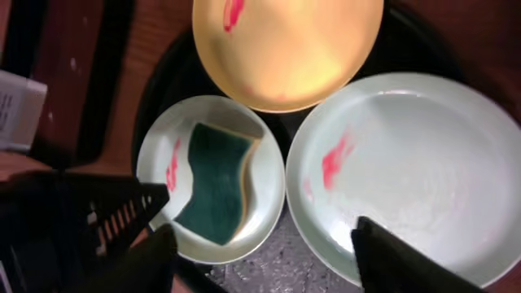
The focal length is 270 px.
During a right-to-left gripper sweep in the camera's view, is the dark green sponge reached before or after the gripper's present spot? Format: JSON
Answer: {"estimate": "after"}
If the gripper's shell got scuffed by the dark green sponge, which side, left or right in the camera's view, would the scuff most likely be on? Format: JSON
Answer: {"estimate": "left"}
